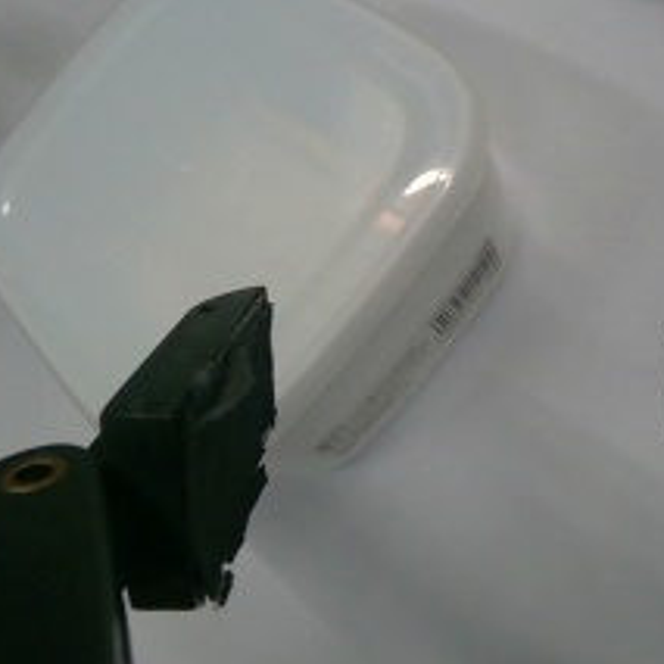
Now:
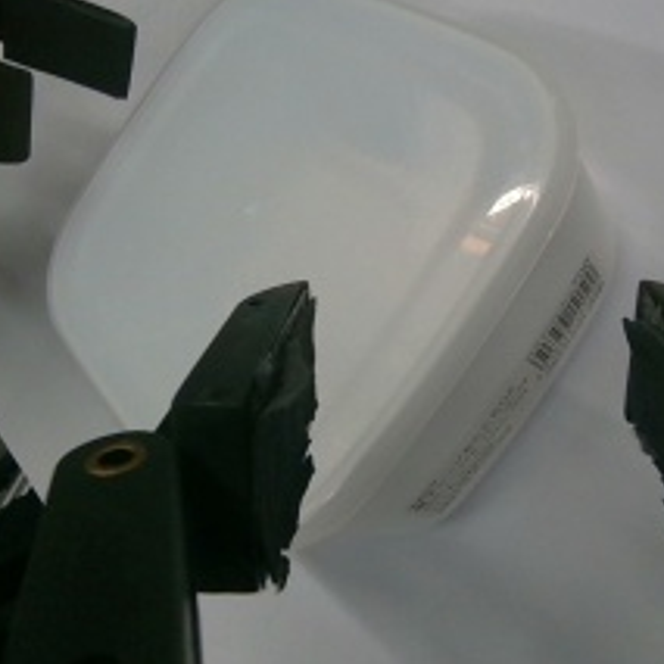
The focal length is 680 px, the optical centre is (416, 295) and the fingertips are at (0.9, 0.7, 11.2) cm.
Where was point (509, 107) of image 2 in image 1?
[430, 100]
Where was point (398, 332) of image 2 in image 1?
[316, 292]
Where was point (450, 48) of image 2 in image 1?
[381, 39]
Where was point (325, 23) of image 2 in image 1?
out of view
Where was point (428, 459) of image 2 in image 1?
[334, 408]
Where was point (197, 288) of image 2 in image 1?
[128, 238]
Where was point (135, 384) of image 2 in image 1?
[64, 325]
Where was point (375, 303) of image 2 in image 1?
[295, 265]
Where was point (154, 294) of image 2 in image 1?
[84, 241]
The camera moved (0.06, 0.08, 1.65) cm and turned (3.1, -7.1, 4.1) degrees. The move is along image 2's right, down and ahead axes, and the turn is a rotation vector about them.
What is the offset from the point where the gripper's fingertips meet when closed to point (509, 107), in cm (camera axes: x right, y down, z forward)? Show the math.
In image 1: (430, 100)
Lens distortion: small
Corrected for the turn = (430, 100) rotated by (-3.1, 7.1, -4.1) degrees = (501, 134)
Parallax in y = 134 - 107 = 27 px
Pixels from centre = 134 - 295 = -161 px
Depth = (focal length * move down - pixels from centre * move ahead) / parallax = (680 * 0.08 - (-161) * 1.65) / 27 = (54.4 - (-265.65)) / 27 = 320.05 / 27 = 11.9 cm
Right of the camera = (x - centre x) * depth / focal length = (509 - 416) * 11.9 / 680 = 1.6 cm
Down from the camera = (y - centre y) * depth / focal length = (107 - 295) * 11.9 / 680 = -3.3 cm
Offset = (right, down, depth) - fingertips = (1.6, -3.3, 11.9) - (0.9, 0.7, 11.2) = (0.7, -4.0, 0.7) cm
Would the fingertips close on that exact spot? no
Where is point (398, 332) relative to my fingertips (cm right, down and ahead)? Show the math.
In image 1: (316, 292)
Lens distortion: small
Corrected for the turn = (316, 292) rotated by (-3.1, 7.1, -4.1) degrees = (402, 333)
Parallax in x = 402 - 398 = 4 px, too small to triangulate
Estimated depth ~ 12.4 cm
Right of the camera = (x - centre x) * depth / focal length = (398 - 416) * 12.4 / 680 = -0.3 cm
Down from the camera = (y - centre y) * depth / focal length = (332 - 295) * 12.4 / 680 = 0.7 cm
Offset = (right, down, depth) - fingertips = (-0.3, 0.7, 12.4) - (0.9, 0.7, 11.2) = (-1.2, 0.0, 1.2) cm
Would the fingertips close on that exact spot? maybe
